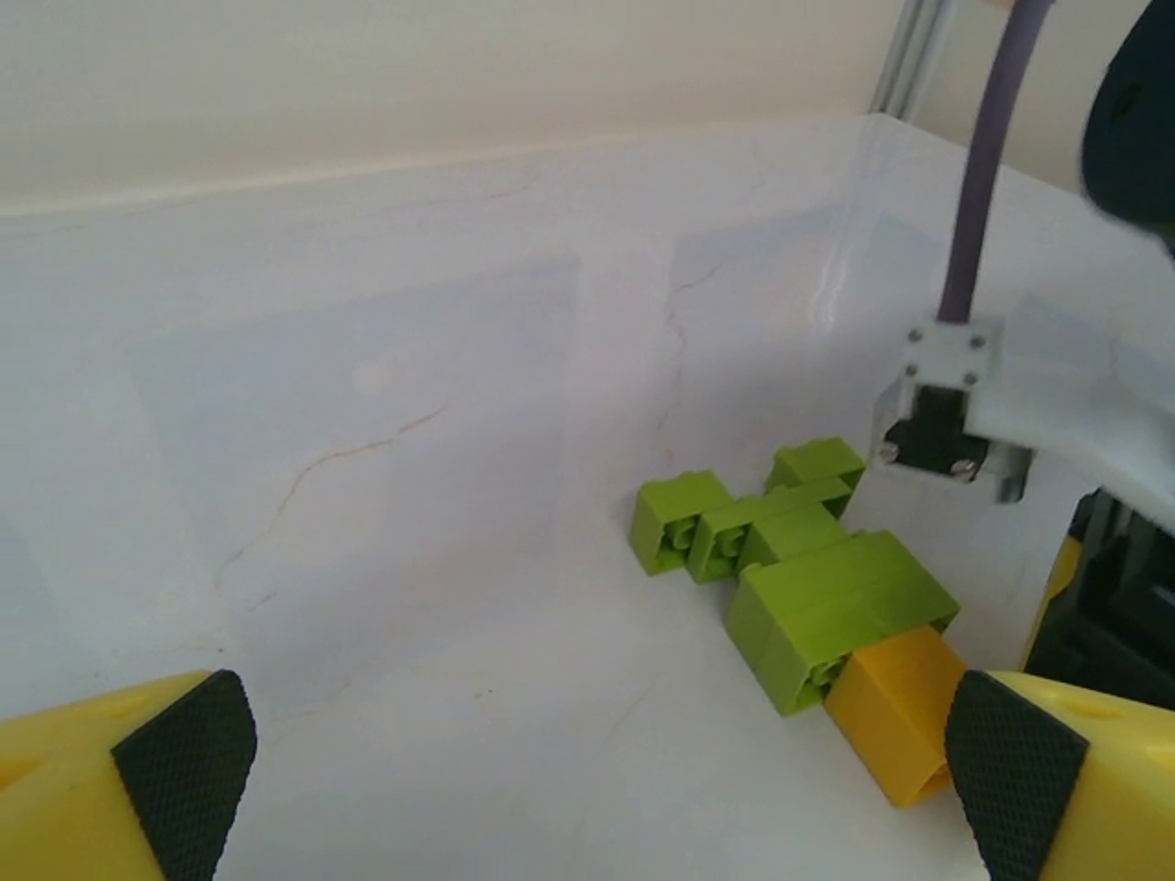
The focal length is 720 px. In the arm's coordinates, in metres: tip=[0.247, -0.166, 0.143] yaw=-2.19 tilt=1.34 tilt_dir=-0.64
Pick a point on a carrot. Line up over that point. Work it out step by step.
Carrot: at (896, 707)
Where the gripper would land: below the image
Offset right in the image ≈ 0.099 m
Offset up in the image ≈ 0.064 m
Image right, in the arm's axes = (cos(yaw), sin(yaw)) = (cos(-2.19), sin(-2.19)) = (-0.580, -0.814)
Image up, in the arm's axes = (-sin(yaw), cos(yaw)) = (0.814, -0.580)
Move = offset right * image right + offset up * image up = 0.099 * (-0.580, -0.814) + 0.064 * (0.814, -0.580) = (-0.005, -0.118) m
Target = tip + move = (0.247, -0.166) + (-0.005, -0.118) = (0.242, -0.284) m
Length of the move = sqrt((-0.005)^2 + (-0.118)^2) = 0.118 m
Lined up before the move (within 0.02 m)? 0.118 >= 0.02, so no
